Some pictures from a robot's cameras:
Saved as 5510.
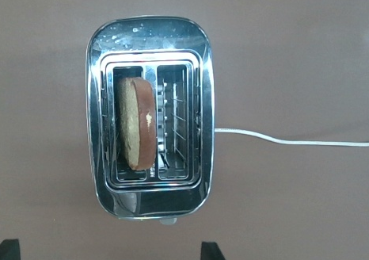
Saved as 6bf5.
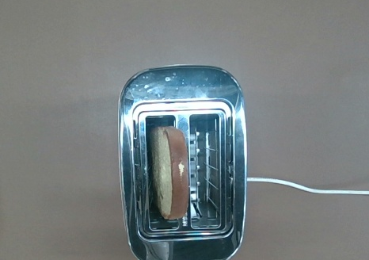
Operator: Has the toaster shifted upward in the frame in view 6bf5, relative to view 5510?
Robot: no
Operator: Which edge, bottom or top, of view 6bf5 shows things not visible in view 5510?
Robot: top
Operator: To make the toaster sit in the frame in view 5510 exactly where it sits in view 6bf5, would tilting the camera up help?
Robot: yes
